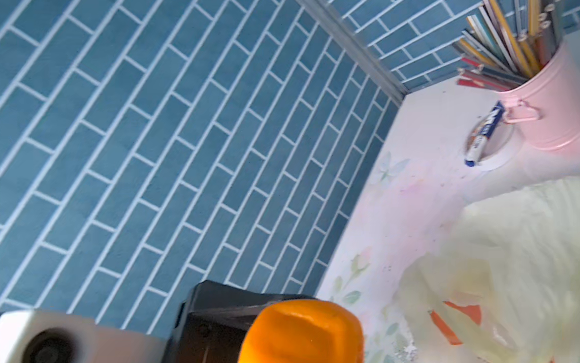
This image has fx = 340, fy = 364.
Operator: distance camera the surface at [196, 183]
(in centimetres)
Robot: It's about 72.6 cm away.
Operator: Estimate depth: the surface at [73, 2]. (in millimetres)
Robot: Around 673 mm.
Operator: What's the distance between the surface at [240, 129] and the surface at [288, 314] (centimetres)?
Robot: Just about 64.3 cm.
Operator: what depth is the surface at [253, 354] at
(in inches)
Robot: Roughly 5.2 in.
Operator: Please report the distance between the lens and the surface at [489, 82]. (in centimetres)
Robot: Looks like 38.1 cm.
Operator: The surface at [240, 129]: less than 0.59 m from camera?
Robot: no
